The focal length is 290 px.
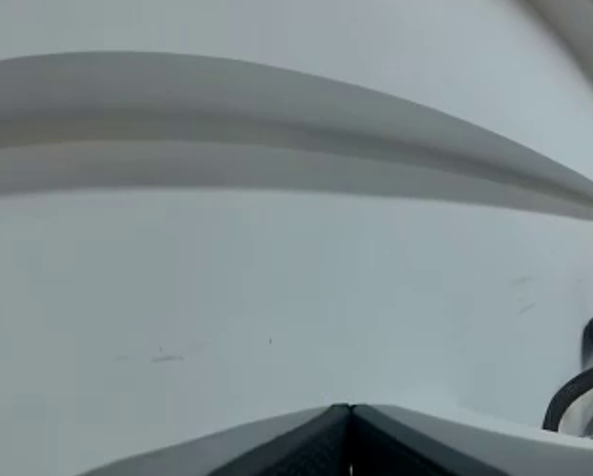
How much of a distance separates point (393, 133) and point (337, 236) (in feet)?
1.01

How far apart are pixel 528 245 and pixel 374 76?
867 mm

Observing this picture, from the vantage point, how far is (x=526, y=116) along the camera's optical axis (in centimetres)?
77.8

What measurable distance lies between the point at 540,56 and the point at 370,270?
160.2cm

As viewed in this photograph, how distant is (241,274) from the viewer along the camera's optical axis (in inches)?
20.61

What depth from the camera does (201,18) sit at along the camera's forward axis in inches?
16.73

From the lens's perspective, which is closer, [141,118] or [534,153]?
[141,118]

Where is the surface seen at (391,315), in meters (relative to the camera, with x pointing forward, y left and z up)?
(0.605, -0.209, -0.172)

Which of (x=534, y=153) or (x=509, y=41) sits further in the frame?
(x=509, y=41)

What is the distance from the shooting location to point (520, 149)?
0.74 meters

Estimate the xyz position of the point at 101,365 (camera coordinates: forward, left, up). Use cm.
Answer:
(41.2, 32.2, -19.4)

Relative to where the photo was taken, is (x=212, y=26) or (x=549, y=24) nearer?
(x=212, y=26)

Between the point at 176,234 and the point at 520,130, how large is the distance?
0.99 m

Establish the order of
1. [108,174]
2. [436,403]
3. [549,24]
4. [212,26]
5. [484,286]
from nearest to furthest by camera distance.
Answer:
[212,26] < [108,174] < [436,403] < [484,286] < [549,24]

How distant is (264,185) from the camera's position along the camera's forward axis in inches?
22.76

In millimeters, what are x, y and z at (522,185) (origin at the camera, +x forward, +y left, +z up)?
(950, -897, 232)

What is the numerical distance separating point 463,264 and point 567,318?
784 mm

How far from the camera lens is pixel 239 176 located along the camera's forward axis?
0.56 meters

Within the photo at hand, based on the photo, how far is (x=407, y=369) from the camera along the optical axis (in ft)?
1.92

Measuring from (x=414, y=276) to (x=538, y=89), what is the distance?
1074mm

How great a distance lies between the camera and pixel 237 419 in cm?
45.5

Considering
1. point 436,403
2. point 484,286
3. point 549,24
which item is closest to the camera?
point 436,403

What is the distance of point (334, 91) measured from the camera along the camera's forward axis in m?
0.52
